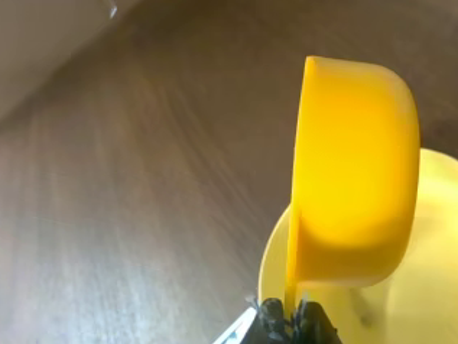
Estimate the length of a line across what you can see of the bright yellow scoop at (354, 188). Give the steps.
Real span ≈ 2.7 cm
Edge pixels: (292, 183), (416, 193)
Span in pixels = sqrt((416 - 292)^2 + (193 - 183)^2) = 124 px
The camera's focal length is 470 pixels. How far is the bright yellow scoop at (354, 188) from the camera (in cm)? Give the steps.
Distance = focal length * real span / span in pixels = 470 * 2.7 / 124 = 10.2 cm
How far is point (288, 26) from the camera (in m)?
0.542
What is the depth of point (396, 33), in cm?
43.8
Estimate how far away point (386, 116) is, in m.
0.103
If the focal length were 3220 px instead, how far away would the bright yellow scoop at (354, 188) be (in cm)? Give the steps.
Distance = focal length * real span / span in pixels = 3220 * 2.7 / 124 = 70.1 cm
